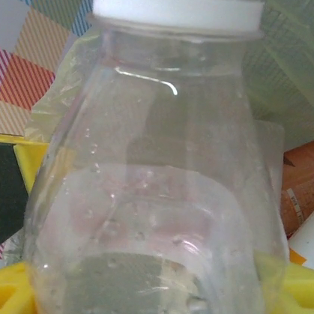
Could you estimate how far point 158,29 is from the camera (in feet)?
0.220

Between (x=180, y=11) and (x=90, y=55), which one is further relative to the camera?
(x=90, y=55)

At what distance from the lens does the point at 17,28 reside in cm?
50.0

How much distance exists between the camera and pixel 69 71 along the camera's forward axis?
14.1 centimetres

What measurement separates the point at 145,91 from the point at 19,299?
0.185 ft

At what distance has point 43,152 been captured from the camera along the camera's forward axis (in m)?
0.139

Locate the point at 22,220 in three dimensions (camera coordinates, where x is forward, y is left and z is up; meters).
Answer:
(0.131, 0.062, -0.029)

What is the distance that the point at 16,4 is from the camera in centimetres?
48.5

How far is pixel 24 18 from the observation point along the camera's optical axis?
501 millimetres

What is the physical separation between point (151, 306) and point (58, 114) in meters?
0.126

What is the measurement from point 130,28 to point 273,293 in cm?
6.8

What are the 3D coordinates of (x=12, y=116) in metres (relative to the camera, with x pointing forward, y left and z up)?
(0.549, 0.276, 0.078)

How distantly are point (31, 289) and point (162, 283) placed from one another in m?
0.032

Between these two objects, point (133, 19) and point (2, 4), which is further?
point (2, 4)

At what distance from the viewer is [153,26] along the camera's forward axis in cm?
6.6

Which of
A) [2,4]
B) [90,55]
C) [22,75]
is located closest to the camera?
[90,55]

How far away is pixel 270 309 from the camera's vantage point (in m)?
0.062
